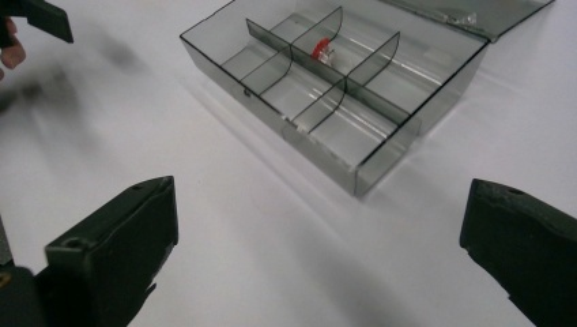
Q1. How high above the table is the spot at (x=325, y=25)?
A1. 1.7 cm

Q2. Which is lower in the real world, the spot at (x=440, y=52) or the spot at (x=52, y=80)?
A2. The spot at (x=52, y=80)

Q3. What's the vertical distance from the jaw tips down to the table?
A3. 7.7 cm

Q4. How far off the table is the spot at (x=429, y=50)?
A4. 1.8 cm

